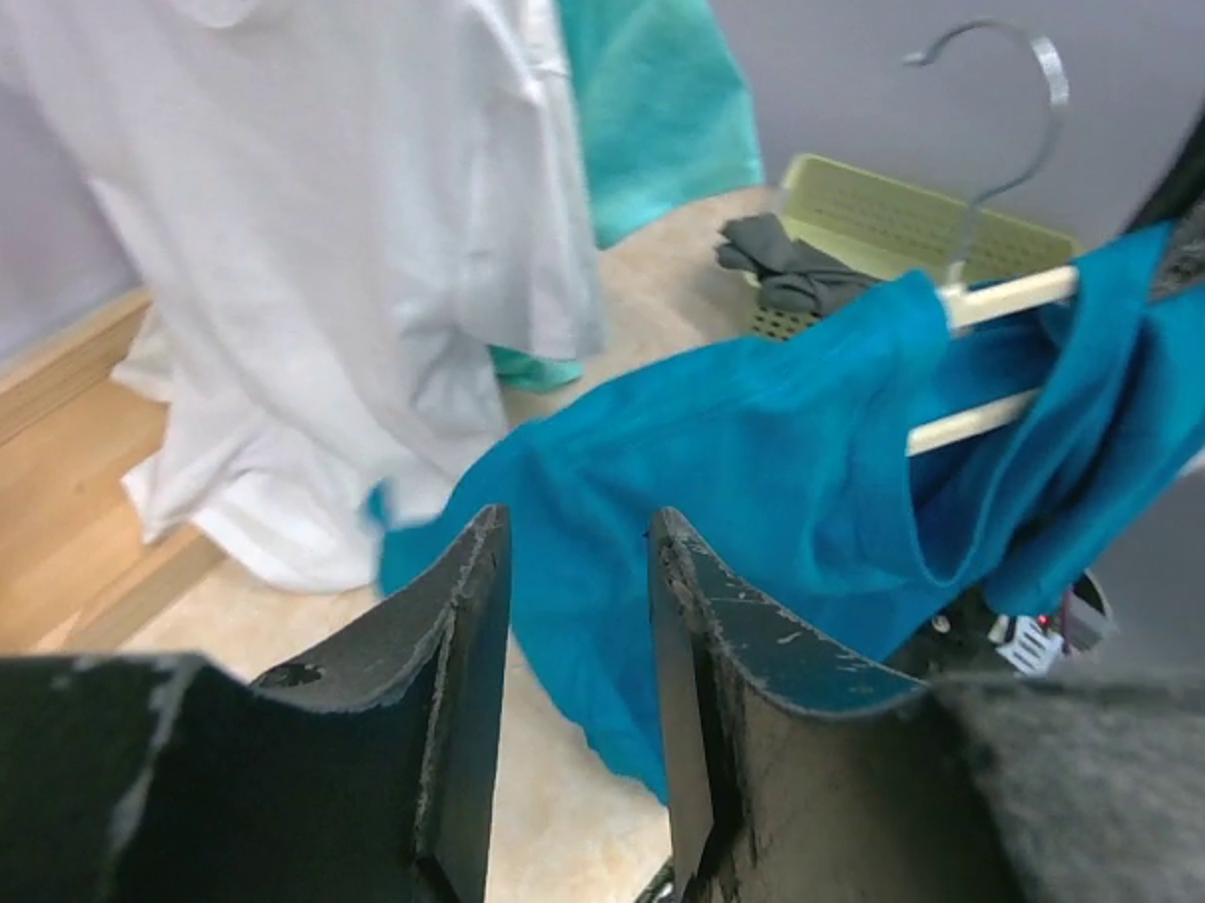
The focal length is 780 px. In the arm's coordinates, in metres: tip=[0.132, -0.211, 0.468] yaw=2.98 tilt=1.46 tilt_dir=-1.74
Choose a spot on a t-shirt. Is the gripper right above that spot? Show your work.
T-shirt: pixel (773, 443)
Going straight down, the gripper lands at: (551, 829)
Gap right in the picture ~ 0.063 m
Gap up in the picture ~ 0.064 m
Picture right, in the arm's axes = (cos(yaw), sin(yaw)) = (cos(2.98), sin(2.98)) = (-0.987, 0.161)
Picture up, in the arm's axes = (-sin(yaw), cos(yaw)) = (-0.161, -0.987)
Move = gap right * picture right + gap up * picture up = 0.063 * (-0.987, 0.161) + 0.064 * (-0.161, -0.987) = (-0.072, -0.053) m
Goal = tip + move = (0.132, -0.211) + (-0.072, -0.053) = (0.060, -0.264) m
Length of the move = sqrt((-0.072)**2 + (-0.053)**2) = 0.089 m
Lined up (within 0.02 m)? 0.089 >= 0.02, so no
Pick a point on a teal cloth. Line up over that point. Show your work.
Teal cloth: pixel (658, 84)
Going straight down, the gripper lands at: (551, 829)
Gap right in the picture ~ 0.049 m
Gap up in the picture ~ 0.342 m
Picture right, in the arm's axes = (cos(yaw), sin(yaw)) = (cos(2.98), sin(2.98)) = (-0.987, 0.161)
Picture up, in the arm's axes = (-sin(yaw), cos(yaw)) = (-0.161, -0.987)
Move = gap right * picture right + gap up * picture up = 0.049 * (-0.987, 0.161) + 0.342 * (-0.161, -0.987) = (-0.103, -0.330) m
Goal = tip + move = (0.132, -0.211) + (-0.103, -0.330) = (0.029, -0.541) m
Length of the move = sqrt((-0.103)**2 + (-0.330)**2) = 0.346 m
Lined up already (within 0.02 m)? 0.346 >= 0.02, so no
